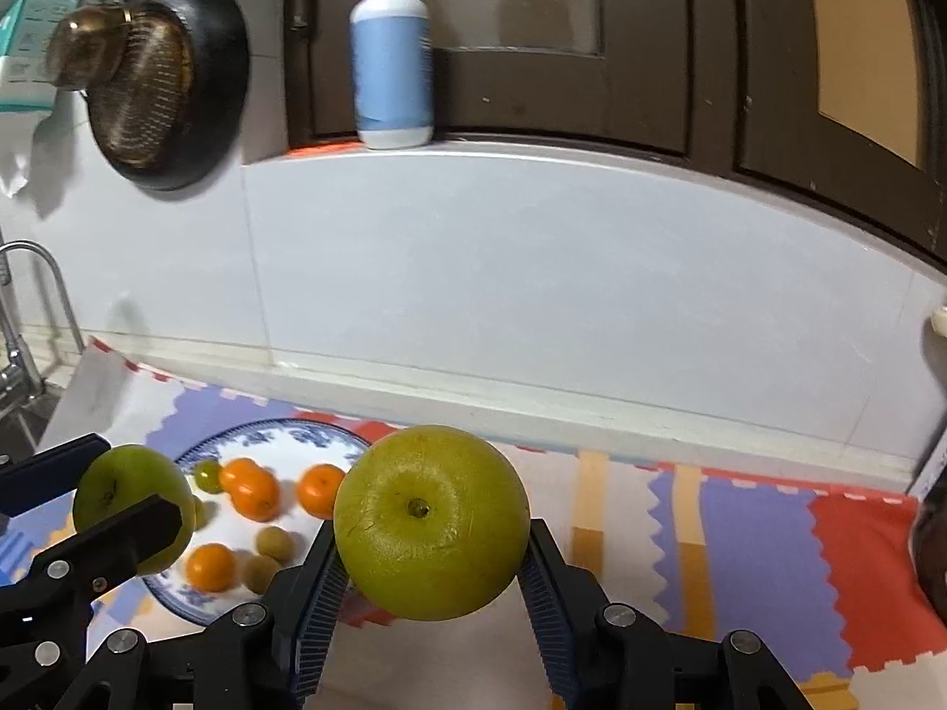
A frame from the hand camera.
narrower than 7 centimetres, the green apple @ (432, 518)?
Answer:
Yep.
If you measured from the camera, would the green apple @ (432, 518) or the blue-and-white patterned plate be closer?
Answer:
The green apple.
